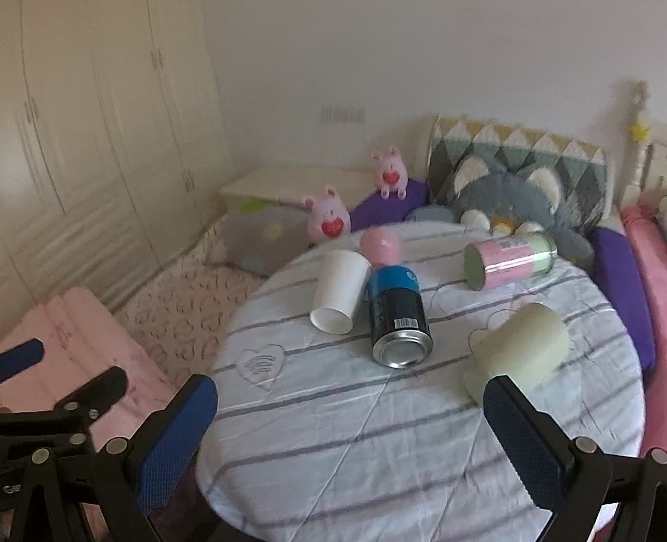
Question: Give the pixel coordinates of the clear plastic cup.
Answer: Not found.

Question: Camera distance of the pale green cup? In centimetres, please.
Answer: 25.3 centimetres.

